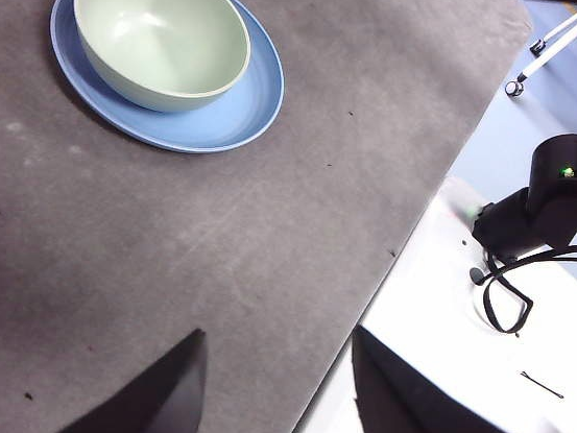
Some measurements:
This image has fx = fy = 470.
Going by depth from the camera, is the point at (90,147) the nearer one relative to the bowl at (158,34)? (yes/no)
yes
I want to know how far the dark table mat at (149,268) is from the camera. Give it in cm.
Maybe 34.8 cm.
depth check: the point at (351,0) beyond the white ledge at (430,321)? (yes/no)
yes
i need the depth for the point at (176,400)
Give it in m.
I'd estimate 0.094 m.
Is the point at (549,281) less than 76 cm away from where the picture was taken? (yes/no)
yes
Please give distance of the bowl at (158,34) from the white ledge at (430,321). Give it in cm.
Somewhere around 36.8 cm.
